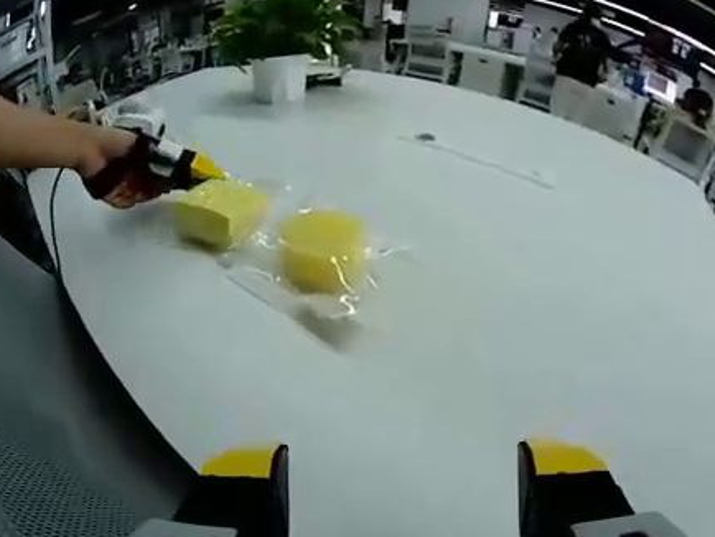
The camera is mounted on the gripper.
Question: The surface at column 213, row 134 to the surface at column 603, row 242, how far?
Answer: 73.3 centimeters

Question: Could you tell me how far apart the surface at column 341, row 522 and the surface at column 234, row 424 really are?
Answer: 9.8 centimeters

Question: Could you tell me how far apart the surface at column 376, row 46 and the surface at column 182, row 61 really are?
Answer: 317.0 centimeters

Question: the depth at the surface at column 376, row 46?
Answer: 482.0 centimeters

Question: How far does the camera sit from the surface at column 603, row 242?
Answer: 37.2 centimeters

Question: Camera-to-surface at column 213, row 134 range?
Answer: 65.7 centimeters

